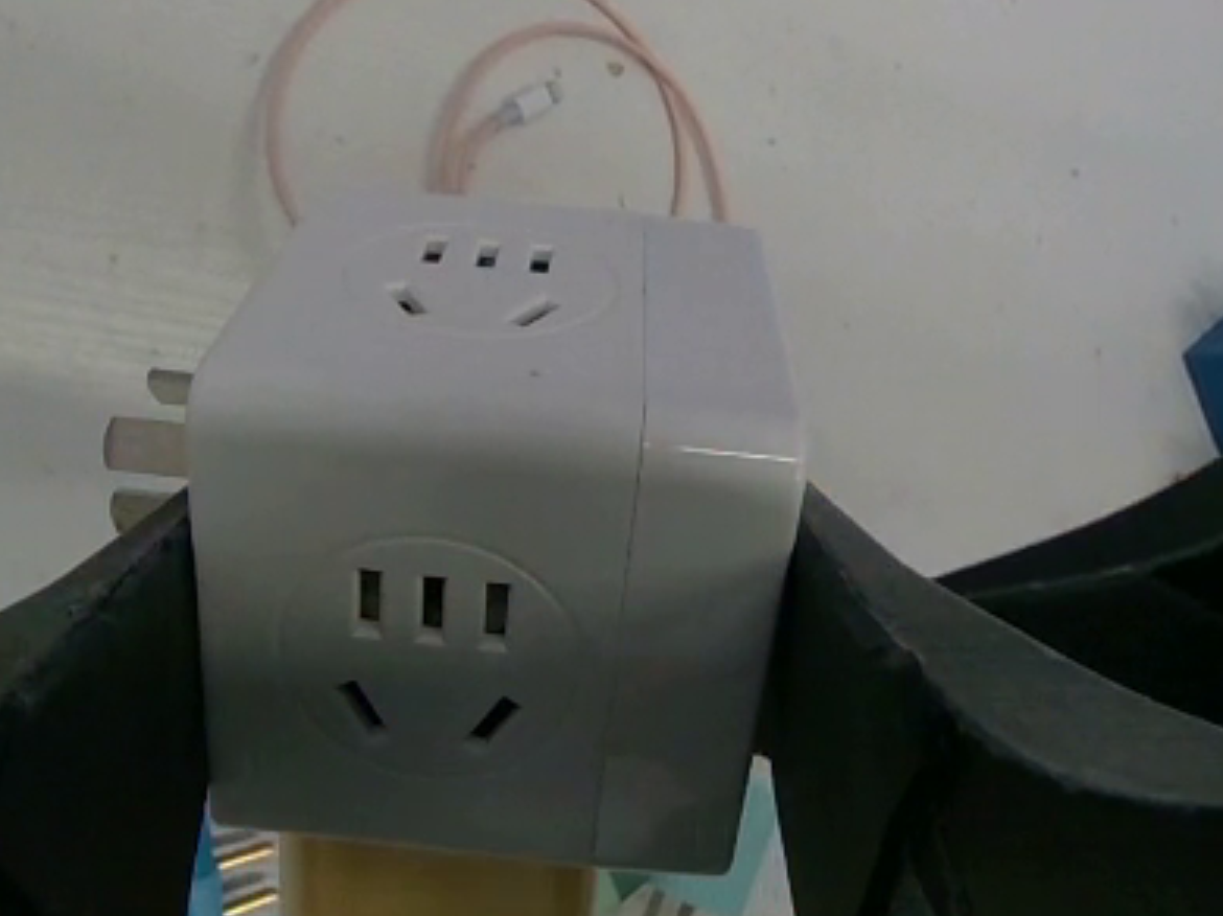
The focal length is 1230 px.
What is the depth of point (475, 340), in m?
0.123
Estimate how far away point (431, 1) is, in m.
0.390
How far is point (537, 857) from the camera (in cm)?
13.1
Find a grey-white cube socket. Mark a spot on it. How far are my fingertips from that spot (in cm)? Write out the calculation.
Where the fingertips would meet: pixel (501, 491), depth ≈ 14.8 cm
Grey-white cube socket: pixel (497, 468), depth ≈ 11.3 cm
Ahead = object depth - fingertip depth = 11.3 - 14.8 = -3.5 cm
Right of the fingertips ≈ 0.2 cm
Down from the fingertips ≈ -0.8 cm
Distance = √(ahead² + right² + down²) = √((-3.5)² + 0.2² + (-0.8)²) = 3.6 cm
